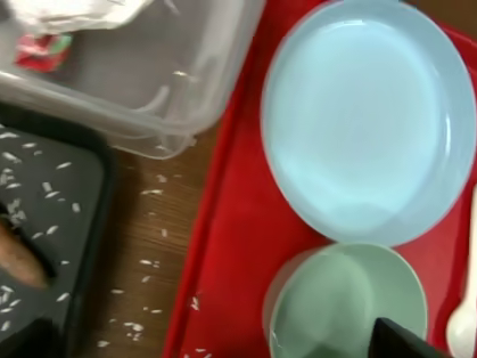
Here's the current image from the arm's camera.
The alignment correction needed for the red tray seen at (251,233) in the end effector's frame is 0.025 meters right and 0.066 meters down.
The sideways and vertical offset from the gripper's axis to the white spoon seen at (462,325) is 0.211 meters right and 0.158 meters down.
